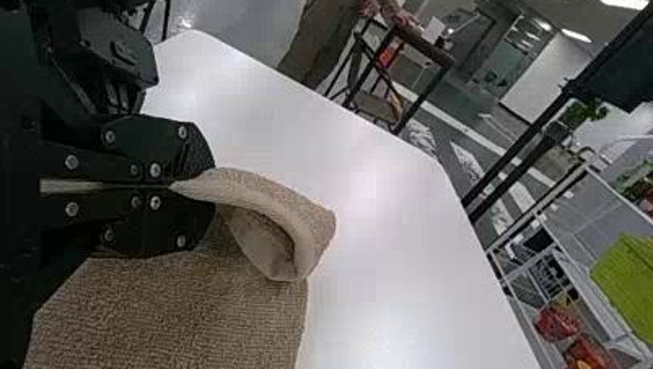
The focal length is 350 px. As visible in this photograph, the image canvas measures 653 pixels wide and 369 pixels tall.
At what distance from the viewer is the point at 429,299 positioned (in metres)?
0.40

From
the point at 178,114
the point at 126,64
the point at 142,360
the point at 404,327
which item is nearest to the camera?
the point at 142,360

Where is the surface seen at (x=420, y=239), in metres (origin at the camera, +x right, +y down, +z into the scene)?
(0.133, 0.078, 0.492)

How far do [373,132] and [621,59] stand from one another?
4.991 feet

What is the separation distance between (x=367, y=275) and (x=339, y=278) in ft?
0.13

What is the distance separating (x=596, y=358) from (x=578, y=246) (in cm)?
49.3

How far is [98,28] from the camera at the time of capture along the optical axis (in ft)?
0.82

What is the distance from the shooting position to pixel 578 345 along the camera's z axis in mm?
1233

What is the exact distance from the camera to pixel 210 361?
0.22m

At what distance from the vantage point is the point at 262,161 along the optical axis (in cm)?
43.9

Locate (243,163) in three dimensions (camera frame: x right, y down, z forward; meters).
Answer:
(-0.096, -0.025, 0.414)

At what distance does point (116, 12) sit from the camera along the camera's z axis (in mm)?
277

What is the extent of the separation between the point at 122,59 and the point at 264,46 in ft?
10.09

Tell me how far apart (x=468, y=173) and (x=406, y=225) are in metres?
3.76

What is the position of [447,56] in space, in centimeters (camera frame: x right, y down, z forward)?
(55.4, -59.1, 160.0)

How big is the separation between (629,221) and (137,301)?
198.9 centimetres

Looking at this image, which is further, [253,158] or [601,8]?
[601,8]

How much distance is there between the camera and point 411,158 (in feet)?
2.38

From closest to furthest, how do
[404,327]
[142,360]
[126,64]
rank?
[142,360], [126,64], [404,327]

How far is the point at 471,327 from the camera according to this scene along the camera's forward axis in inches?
15.71

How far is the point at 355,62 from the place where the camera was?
7.103 ft

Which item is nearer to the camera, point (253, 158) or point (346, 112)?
point (253, 158)

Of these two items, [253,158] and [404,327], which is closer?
[404,327]
